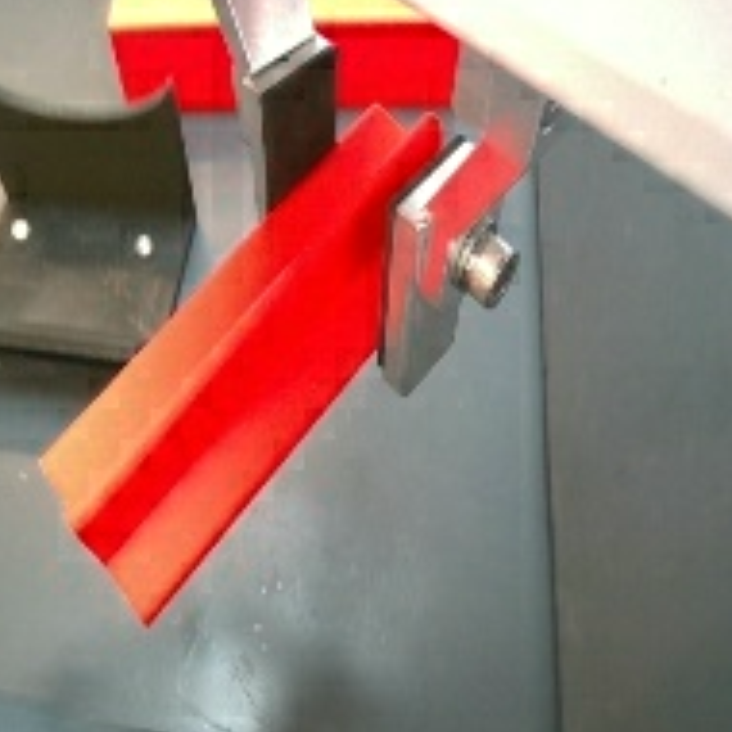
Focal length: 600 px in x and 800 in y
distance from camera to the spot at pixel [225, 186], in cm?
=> 38.3 centimetres from the camera.
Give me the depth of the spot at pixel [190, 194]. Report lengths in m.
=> The depth is 0.354 metres.
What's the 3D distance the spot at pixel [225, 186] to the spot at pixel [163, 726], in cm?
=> Just about 24.5 centimetres.
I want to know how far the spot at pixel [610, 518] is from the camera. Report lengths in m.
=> It's 0.265 metres away.
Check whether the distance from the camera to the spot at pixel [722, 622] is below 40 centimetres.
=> Yes
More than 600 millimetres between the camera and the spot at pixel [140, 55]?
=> No
